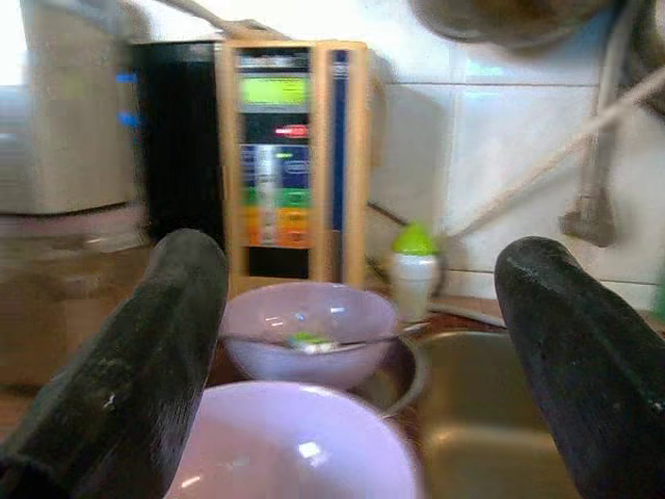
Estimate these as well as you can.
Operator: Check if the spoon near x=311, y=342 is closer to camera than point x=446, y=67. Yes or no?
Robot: yes
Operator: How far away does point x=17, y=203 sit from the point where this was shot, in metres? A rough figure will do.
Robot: 0.29 metres
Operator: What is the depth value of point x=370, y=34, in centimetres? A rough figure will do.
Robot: 51 centimetres
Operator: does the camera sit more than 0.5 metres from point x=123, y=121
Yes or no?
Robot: no
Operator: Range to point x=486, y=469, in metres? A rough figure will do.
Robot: 0.47 metres
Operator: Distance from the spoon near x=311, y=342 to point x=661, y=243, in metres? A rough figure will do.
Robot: 0.48 metres
